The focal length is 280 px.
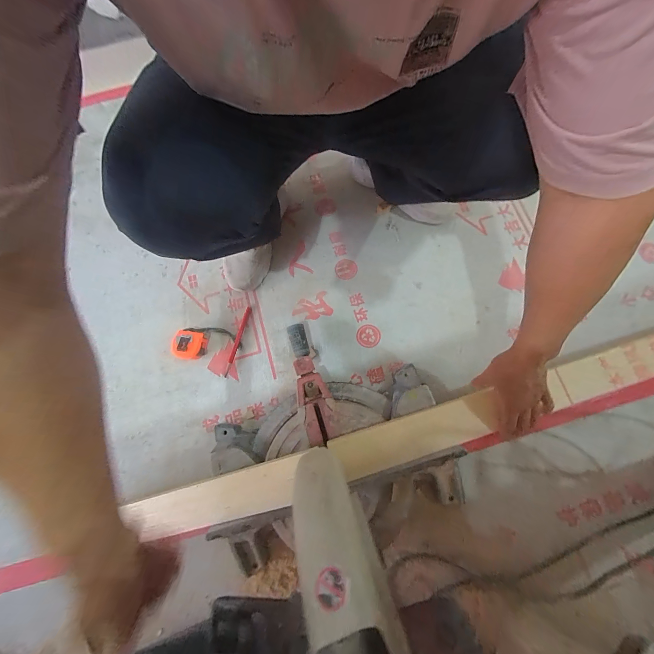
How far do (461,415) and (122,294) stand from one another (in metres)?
0.77

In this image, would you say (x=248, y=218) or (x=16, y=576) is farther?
(x=16, y=576)

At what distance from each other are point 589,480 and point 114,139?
916 mm

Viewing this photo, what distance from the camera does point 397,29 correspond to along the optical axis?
0.646ft

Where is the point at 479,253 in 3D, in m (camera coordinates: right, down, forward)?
(0.364, -0.176, 0.662)

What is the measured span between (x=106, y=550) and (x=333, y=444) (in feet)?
1.03

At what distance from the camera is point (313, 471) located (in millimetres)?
257

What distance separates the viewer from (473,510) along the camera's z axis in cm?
54.5

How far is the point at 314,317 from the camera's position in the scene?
2.103 feet

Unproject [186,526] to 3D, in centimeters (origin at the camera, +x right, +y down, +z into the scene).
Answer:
(-23.4, 33.0, 46.0)

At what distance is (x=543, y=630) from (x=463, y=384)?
0.43 metres

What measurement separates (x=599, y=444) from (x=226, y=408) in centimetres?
76.8

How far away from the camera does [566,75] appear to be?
20.3cm

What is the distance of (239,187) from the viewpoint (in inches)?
12.48

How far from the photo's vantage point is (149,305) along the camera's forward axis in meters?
0.65

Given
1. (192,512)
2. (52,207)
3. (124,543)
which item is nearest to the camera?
(52,207)

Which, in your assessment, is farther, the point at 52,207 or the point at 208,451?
the point at 208,451

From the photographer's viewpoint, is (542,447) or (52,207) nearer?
(52,207)

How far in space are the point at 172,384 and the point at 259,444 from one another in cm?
24.3

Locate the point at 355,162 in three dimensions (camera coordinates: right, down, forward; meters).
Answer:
(0.068, -0.397, 0.669)

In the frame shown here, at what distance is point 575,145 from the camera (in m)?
0.22

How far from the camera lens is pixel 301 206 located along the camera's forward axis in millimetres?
697

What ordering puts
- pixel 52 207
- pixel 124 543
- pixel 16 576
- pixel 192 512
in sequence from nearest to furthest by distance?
pixel 52 207 → pixel 124 543 → pixel 192 512 → pixel 16 576
